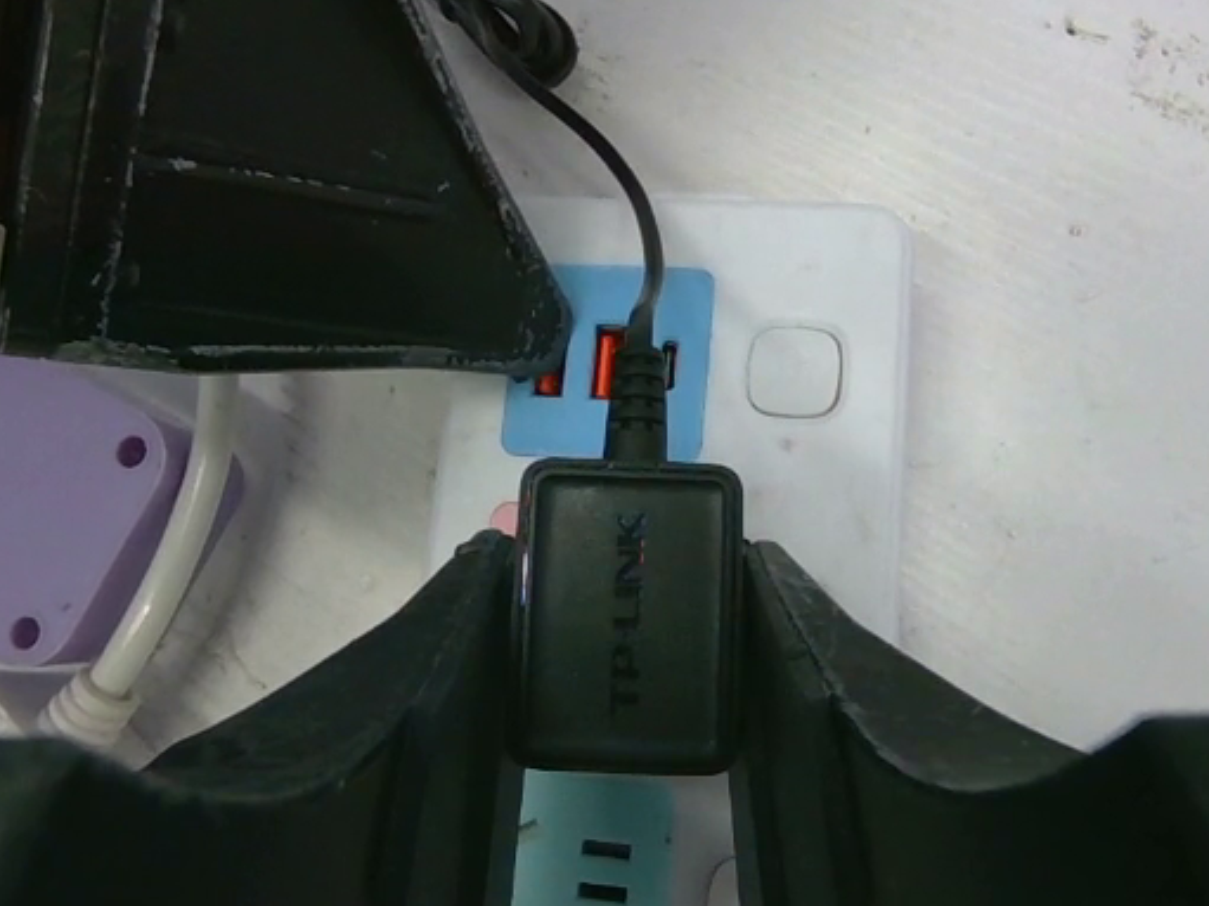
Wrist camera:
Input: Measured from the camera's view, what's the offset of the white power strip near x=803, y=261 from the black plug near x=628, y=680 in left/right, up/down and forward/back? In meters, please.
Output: 0.028 to the right, 0.057 up and 0.053 forward
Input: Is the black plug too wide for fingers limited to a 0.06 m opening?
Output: Nope
